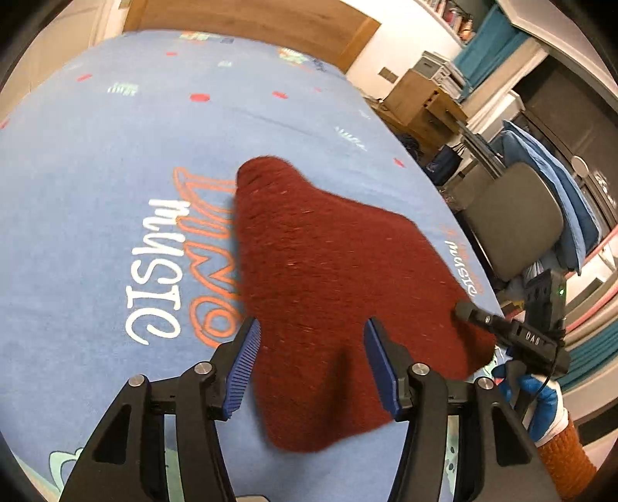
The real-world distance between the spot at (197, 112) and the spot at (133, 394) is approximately 38.2 cm.
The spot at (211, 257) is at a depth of 18.1 cm.
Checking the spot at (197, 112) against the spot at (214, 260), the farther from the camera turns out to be the spot at (197, 112).
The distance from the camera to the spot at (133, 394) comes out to 5.5 cm.
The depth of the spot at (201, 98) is 31.8 cm.
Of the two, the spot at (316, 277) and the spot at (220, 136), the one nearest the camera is the spot at (316, 277).
